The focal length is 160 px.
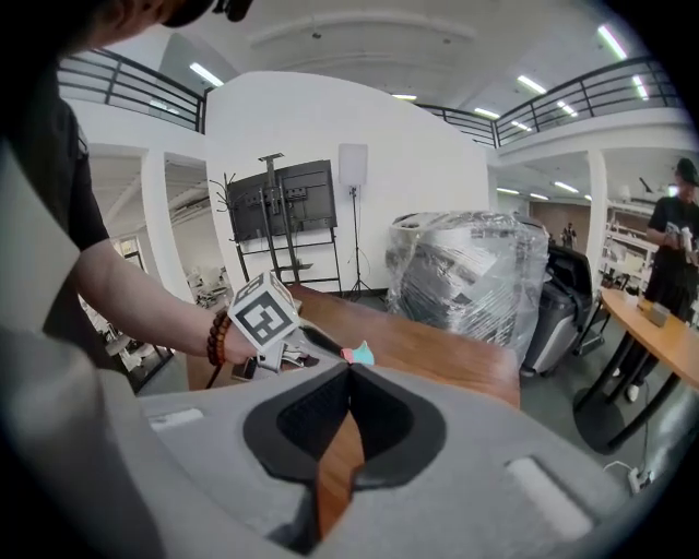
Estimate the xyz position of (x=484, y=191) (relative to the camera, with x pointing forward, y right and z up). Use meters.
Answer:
(1.672, 1.738, 1.160)

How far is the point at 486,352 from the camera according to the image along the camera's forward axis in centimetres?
32.6

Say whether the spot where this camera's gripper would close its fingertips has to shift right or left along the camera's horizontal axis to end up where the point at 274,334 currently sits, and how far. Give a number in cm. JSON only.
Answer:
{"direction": "left", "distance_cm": 8.2}

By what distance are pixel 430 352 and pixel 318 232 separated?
1.60 m

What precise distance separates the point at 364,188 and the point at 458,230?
143.9 centimetres

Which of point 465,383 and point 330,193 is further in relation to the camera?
point 330,193

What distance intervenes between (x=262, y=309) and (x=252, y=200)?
5.785ft

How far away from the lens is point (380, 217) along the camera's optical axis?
5.631 feet

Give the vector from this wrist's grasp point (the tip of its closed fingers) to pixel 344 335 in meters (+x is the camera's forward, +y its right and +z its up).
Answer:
(0.353, -0.014, -0.108)

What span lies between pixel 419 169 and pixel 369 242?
3.357ft

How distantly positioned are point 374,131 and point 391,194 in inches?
29.47

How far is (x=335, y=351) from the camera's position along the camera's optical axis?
0.920 feet

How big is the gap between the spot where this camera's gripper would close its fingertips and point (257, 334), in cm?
12.0

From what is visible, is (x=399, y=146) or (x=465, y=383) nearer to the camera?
(x=465, y=383)

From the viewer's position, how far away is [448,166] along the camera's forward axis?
1.57 m

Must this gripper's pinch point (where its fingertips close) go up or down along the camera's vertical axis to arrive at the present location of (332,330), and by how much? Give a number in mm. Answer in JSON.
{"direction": "down", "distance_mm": 100}

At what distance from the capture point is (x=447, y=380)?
0.928ft

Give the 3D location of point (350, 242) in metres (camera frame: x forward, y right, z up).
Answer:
(1.772, -0.022, 0.402)

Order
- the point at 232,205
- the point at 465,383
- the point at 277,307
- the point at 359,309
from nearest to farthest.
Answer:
the point at 277,307 < the point at 465,383 < the point at 359,309 < the point at 232,205

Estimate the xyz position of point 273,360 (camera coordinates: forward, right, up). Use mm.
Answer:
(183, -98, -102)

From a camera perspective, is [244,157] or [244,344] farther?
[244,157]

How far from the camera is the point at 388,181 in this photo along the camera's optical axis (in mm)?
1602

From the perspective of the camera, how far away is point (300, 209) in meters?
1.51

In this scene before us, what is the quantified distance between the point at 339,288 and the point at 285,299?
1.80 m

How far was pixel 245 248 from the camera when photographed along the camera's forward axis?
176.2 cm

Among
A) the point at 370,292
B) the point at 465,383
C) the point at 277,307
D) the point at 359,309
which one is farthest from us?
the point at 370,292

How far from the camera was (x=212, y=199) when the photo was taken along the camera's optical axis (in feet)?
5.77
